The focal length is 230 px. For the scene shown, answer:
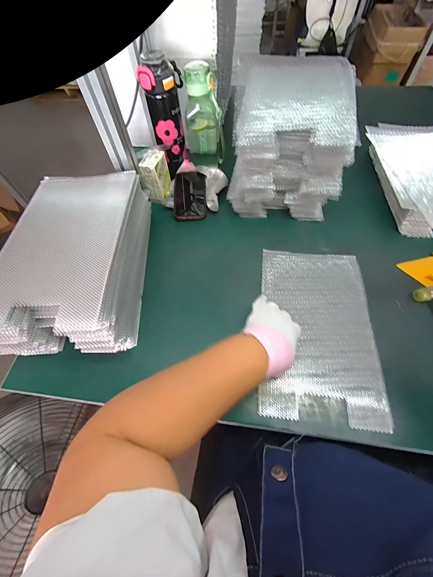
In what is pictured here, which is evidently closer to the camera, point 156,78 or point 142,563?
point 142,563

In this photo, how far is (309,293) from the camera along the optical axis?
468 millimetres

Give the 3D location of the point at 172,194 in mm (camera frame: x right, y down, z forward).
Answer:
(-117, -249, 620)

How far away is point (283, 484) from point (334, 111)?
532 millimetres

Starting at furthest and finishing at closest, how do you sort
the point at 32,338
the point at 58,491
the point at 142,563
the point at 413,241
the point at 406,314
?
the point at 413,241 → the point at 406,314 → the point at 32,338 → the point at 58,491 → the point at 142,563

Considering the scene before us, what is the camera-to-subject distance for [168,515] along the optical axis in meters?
0.162

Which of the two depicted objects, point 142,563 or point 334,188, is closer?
point 142,563

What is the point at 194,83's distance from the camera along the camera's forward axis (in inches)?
20.42

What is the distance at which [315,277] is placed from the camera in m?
0.484

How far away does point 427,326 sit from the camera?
1.428 feet

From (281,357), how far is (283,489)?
0.132m

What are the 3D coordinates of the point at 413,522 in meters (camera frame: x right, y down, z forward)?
(0.154, 0.184, 0.184)

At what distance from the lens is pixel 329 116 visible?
401 millimetres

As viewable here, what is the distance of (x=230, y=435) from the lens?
0.472 meters

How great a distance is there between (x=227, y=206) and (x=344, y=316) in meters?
0.368

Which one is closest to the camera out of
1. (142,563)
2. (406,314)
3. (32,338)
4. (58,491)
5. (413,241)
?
(142,563)

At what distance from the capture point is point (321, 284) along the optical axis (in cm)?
47.4

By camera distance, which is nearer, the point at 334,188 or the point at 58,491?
the point at 58,491

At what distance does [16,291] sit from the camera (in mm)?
404

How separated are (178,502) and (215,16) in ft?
2.614

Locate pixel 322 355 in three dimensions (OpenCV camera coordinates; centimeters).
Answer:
(18.5, 11.7, 41.1)

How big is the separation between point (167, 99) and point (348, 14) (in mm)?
2033

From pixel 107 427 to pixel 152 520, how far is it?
9.8 cm
